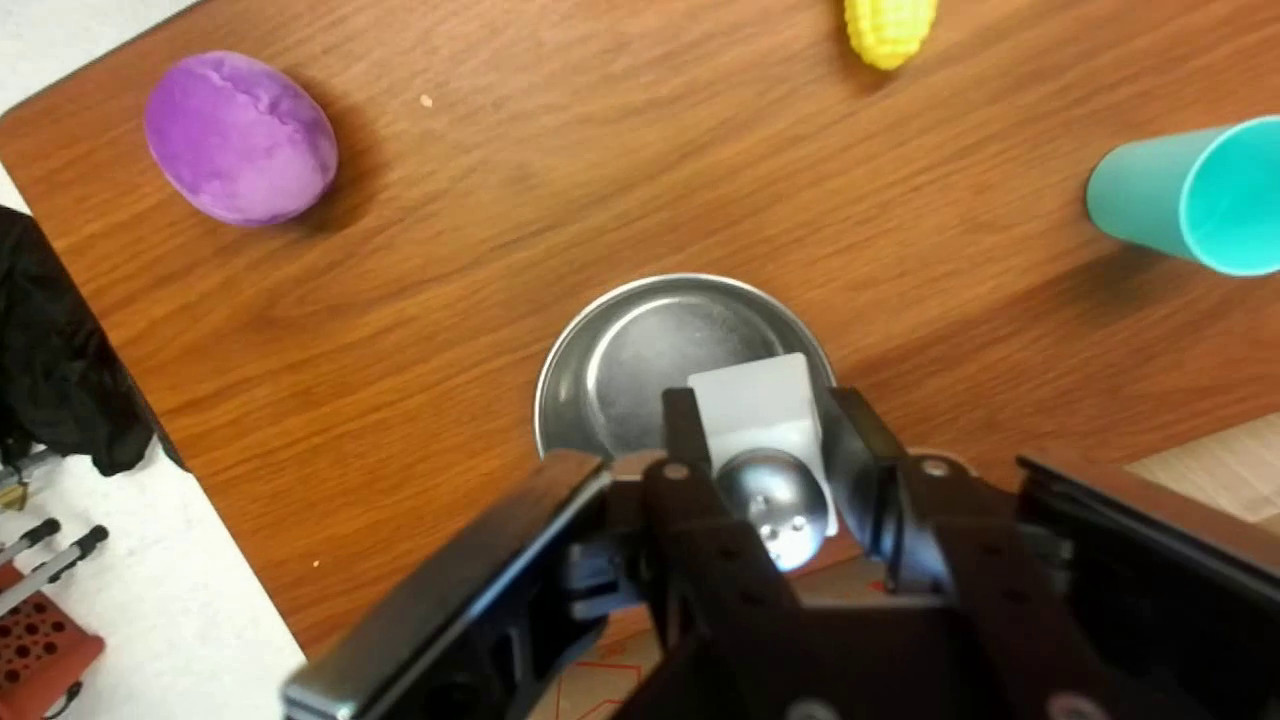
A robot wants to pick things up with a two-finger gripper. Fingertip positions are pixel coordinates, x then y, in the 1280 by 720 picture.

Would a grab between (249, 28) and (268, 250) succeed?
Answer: Yes

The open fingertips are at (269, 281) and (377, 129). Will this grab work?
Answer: No

